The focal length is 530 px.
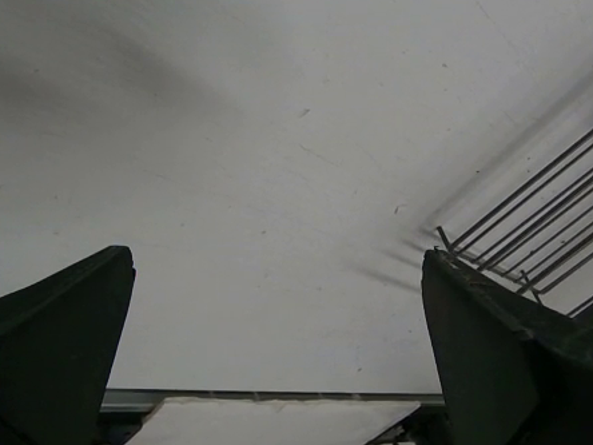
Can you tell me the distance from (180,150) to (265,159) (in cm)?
4.4

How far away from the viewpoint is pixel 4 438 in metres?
0.088

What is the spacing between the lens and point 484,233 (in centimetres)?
40.9

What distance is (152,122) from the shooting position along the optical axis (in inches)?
8.41

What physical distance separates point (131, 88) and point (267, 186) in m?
0.093

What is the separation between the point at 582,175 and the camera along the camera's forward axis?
0.405m

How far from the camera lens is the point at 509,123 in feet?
1.034

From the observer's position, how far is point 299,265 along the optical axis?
1.114 feet

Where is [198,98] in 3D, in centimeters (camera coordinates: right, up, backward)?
(-4.0, 5.1, -21.4)

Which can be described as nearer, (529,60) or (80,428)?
(80,428)

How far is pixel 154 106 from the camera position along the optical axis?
0.682 feet

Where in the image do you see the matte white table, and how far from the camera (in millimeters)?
(211, 76), 209 millimeters

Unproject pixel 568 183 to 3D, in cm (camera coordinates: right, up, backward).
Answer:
(21.0, 3.0, -40.4)

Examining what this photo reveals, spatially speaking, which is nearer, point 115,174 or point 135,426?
point 115,174

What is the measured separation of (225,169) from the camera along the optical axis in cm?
25.0

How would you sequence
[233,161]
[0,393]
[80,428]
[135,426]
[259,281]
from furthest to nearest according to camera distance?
[135,426], [259,281], [233,161], [80,428], [0,393]

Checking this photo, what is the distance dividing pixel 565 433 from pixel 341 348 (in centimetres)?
40.3

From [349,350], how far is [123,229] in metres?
0.284
